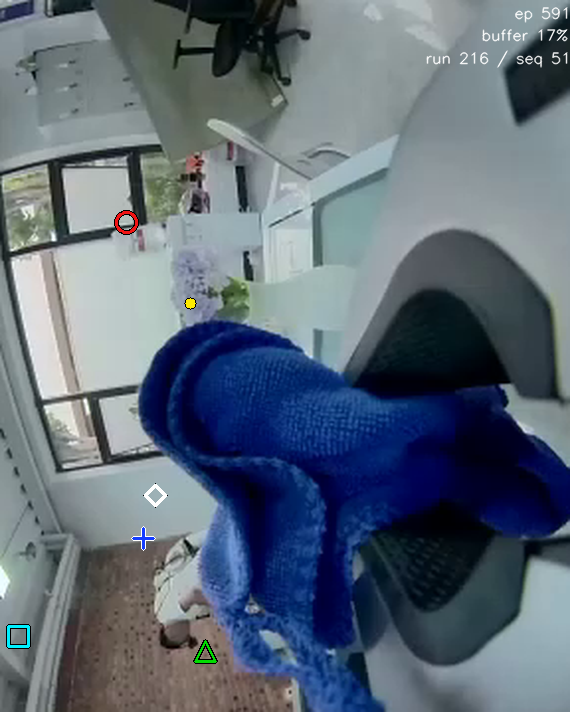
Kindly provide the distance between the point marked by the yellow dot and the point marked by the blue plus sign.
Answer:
407 cm.
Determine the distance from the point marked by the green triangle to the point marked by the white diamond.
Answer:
193 cm.
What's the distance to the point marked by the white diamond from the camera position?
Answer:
318 cm.
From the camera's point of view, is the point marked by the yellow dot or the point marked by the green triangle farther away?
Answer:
The point marked by the green triangle.
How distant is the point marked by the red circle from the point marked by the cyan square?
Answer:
438 cm.
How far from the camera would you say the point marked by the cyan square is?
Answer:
120 cm.
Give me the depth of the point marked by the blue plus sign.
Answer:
314 cm.
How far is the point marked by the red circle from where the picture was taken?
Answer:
290 cm.
